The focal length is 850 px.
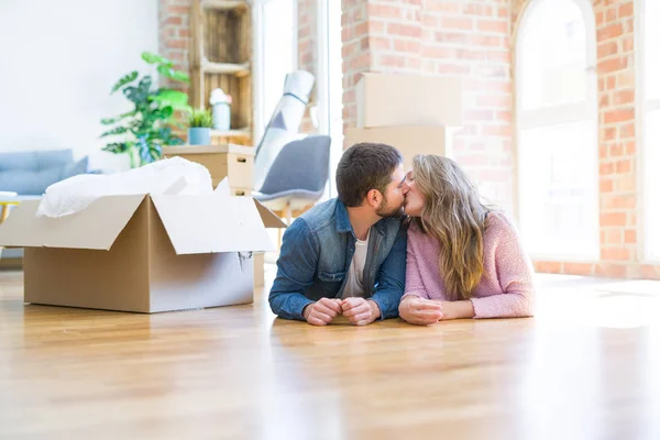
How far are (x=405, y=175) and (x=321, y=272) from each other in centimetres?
39

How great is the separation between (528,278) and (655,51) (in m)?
2.41

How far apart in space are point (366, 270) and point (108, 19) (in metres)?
5.42

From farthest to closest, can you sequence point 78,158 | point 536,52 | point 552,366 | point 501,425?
point 78,158 → point 536,52 → point 552,366 → point 501,425

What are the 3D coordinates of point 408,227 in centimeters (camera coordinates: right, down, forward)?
(24, 2, 262)

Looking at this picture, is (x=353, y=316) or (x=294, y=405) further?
(x=353, y=316)

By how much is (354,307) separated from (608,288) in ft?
5.73

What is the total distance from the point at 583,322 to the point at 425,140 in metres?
1.75

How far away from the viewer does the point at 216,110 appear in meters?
6.95

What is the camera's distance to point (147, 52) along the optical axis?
7.14 m

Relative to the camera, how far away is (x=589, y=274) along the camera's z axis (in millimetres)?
4754

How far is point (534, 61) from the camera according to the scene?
5.28m

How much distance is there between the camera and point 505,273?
2.54m

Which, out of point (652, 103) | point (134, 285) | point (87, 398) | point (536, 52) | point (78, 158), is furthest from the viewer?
point (78, 158)

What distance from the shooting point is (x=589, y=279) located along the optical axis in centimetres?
430

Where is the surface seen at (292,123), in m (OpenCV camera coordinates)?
(-0.27, -0.68, 6.07)

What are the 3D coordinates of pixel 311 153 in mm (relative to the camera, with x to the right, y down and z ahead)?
(-116, -424, 5441)

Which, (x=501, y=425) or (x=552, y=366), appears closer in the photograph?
(x=501, y=425)

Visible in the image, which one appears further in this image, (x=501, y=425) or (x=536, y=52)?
(x=536, y=52)

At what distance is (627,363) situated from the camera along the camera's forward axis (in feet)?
5.78

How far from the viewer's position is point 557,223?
5.17 meters

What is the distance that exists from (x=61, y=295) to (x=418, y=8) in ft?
8.78

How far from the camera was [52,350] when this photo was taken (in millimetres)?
2053
